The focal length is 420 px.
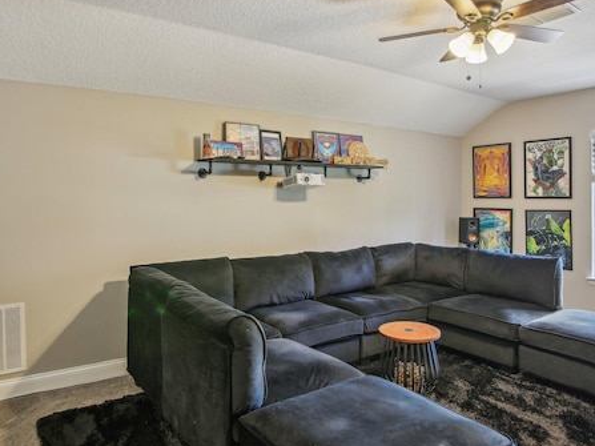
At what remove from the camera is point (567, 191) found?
16.2ft

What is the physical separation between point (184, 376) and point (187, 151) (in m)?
2.04

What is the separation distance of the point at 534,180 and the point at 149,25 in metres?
4.64

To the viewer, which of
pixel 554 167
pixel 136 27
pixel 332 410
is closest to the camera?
pixel 332 410

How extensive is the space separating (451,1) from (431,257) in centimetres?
312

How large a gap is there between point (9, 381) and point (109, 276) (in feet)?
3.10

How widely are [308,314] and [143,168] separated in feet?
5.88

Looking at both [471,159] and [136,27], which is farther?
[471,159]

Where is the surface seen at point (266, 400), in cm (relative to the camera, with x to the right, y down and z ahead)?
(-15, 86, 209)

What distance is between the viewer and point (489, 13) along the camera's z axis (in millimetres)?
2311

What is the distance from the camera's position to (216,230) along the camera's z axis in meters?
3.83

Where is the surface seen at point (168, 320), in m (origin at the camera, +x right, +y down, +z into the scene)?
(-0.73, 0.54, 2.34)

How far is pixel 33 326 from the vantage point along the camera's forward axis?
2.98 metres

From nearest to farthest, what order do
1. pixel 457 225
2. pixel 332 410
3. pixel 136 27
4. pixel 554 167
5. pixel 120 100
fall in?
pixel 332 410
pixel 136 27
pixel 120 100
pixel 554 167
pixel 457 225

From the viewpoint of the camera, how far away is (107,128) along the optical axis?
320 cm

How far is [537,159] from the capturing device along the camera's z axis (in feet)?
16.9

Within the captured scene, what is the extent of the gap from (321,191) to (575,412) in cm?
277

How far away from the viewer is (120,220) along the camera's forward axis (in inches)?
130

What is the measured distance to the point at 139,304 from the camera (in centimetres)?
282

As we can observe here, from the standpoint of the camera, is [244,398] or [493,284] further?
[493,284]

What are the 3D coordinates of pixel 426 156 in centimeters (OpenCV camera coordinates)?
(169, -88, 556)

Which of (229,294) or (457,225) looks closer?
(229,294)

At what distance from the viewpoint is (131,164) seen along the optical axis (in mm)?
3322
